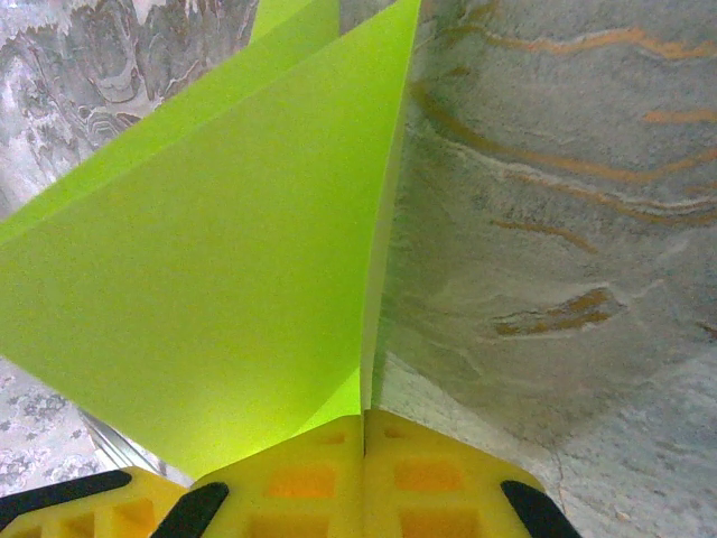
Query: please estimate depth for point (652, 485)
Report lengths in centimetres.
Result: Somewhere near 7.8 cm.
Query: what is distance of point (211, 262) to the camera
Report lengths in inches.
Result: Point (211, 262) sits about 3.0 in away.
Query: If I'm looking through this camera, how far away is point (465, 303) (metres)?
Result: Roughly 0.092 m.
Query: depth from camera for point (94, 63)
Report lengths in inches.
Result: The depth is 7.0 in.
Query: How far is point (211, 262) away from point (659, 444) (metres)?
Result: About 0.083 m apart.
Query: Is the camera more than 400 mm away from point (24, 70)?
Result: no
